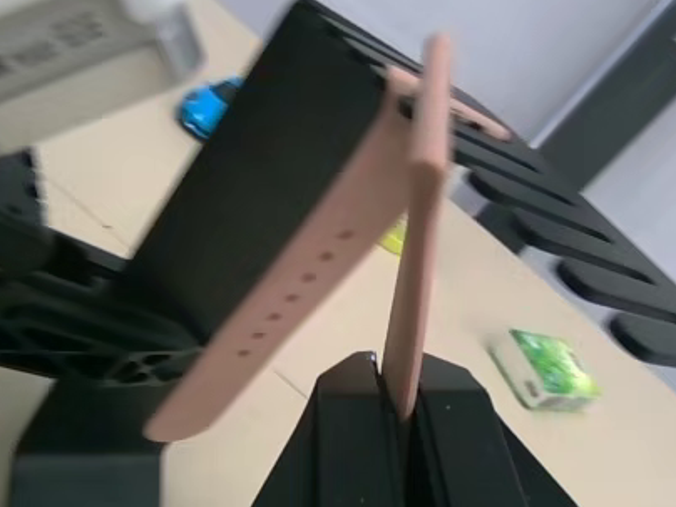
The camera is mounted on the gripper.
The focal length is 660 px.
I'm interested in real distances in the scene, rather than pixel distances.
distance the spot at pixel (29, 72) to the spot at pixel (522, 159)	9 centimetres
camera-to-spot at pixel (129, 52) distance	10 centimetres
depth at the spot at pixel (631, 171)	81 centimetres
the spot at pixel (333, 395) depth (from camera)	7 centimetres
